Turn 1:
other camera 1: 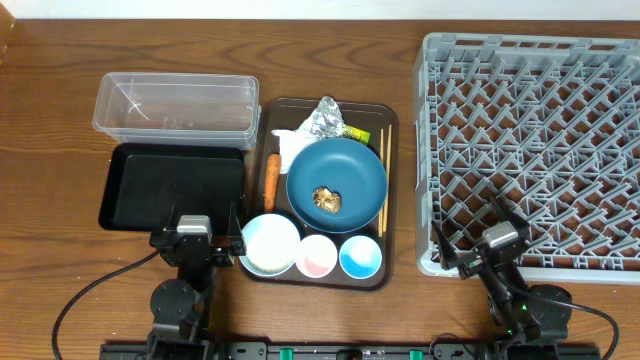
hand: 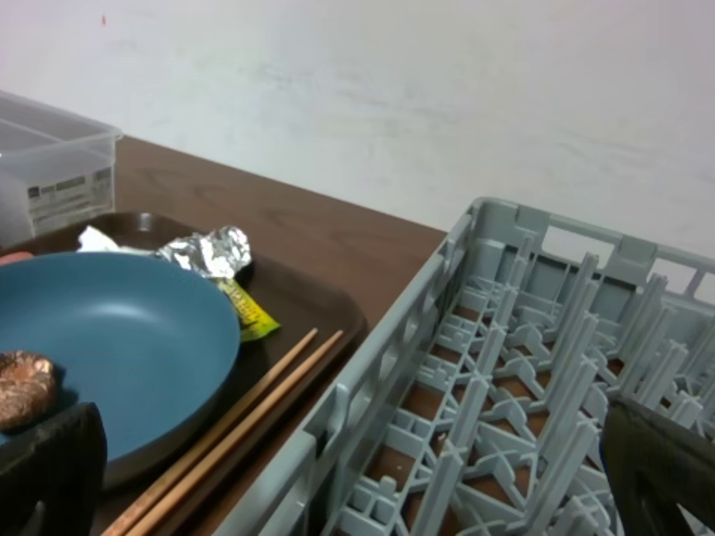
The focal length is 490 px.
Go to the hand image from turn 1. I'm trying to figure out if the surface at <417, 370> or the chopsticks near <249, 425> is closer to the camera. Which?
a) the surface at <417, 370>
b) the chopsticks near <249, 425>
b
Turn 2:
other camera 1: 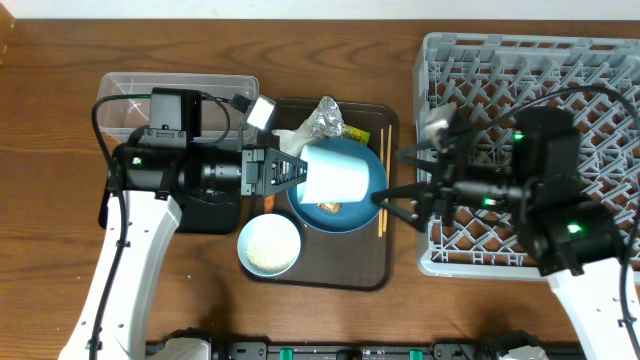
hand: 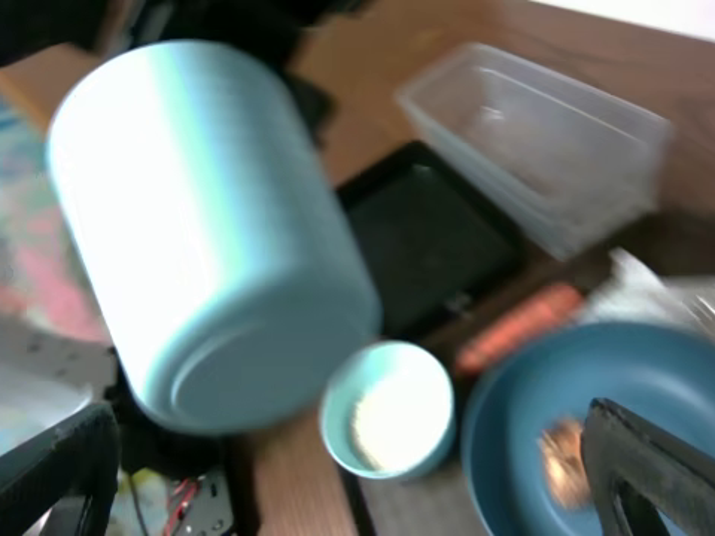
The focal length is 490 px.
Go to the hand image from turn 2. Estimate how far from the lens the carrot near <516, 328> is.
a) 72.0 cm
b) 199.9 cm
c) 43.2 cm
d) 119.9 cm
c
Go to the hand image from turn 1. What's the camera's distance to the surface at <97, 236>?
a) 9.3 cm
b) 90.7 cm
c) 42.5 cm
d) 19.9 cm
c
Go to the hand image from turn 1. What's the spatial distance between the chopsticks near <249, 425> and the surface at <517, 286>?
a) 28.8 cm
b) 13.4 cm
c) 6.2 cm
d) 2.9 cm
a
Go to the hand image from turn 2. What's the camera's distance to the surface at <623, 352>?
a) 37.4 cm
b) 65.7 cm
a
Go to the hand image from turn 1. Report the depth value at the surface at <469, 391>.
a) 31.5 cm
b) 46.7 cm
a
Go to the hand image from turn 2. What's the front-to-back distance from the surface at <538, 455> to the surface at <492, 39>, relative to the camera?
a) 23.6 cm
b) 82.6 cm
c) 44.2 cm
c
